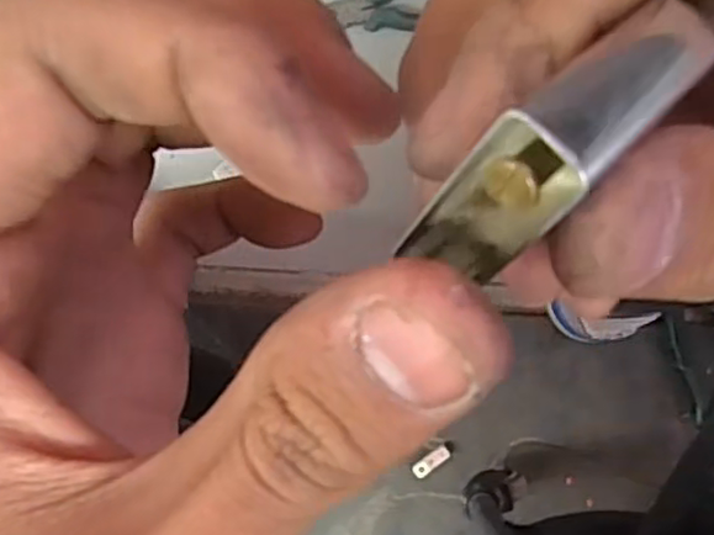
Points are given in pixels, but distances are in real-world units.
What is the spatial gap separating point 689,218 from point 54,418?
82 mm

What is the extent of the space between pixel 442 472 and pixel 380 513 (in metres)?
0.068

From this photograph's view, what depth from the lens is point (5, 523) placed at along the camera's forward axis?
9.2 cm

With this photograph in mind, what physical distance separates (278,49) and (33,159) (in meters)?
0.032

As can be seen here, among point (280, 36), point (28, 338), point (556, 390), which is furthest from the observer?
point (556, 390)

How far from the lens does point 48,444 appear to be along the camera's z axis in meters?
0.096

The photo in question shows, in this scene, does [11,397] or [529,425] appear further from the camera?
[529,425]

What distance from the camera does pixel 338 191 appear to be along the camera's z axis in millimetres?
88

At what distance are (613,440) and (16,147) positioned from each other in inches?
26.80

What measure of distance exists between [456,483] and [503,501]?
5.9cm

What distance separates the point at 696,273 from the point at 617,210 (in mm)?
20

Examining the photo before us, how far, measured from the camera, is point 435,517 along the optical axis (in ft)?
2.284

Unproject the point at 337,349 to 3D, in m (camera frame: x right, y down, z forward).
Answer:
(-0.002, 0.009, 0.082)

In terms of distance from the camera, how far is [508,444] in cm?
69.2

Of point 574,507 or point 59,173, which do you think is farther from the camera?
point 574,507

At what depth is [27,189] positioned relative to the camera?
9.3 cm

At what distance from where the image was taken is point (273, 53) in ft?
0.281

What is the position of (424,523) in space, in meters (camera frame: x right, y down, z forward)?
(0.062, 0.232, 0.700)

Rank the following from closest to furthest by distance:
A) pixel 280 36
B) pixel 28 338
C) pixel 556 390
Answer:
1. pixel 280 36
2. pixel 28 338
3. pixel 556 390

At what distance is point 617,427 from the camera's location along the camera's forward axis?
0.691 metres

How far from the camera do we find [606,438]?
693 mm

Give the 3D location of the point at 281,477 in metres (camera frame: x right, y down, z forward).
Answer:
(-0.008, 0.023, 0.086)
